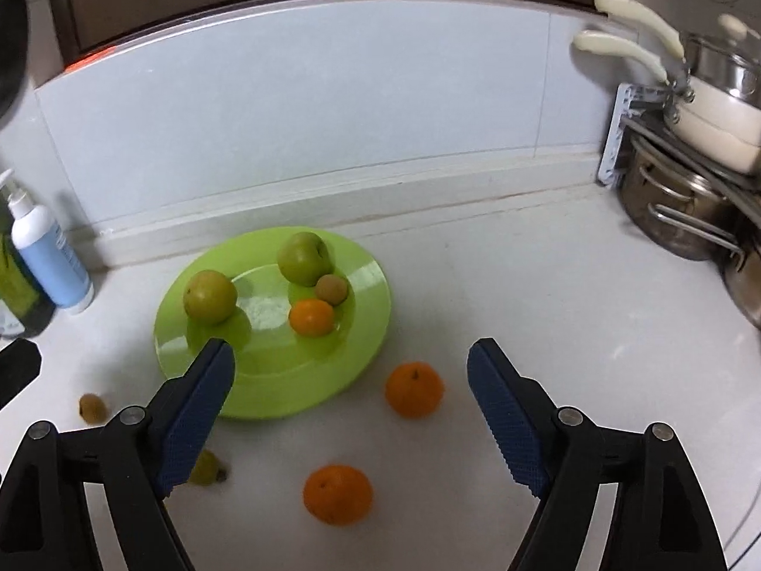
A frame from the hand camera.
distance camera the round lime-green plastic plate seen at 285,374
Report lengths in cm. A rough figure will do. 27 centimetres.
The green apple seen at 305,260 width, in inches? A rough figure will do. 2 inches.
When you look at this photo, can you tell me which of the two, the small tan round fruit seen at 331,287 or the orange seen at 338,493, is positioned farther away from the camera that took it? The small tan round fruit.
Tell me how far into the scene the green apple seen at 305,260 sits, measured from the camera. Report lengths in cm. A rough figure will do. 32 centimetres.
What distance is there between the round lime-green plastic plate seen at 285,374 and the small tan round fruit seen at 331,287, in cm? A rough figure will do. 9 centimetres.
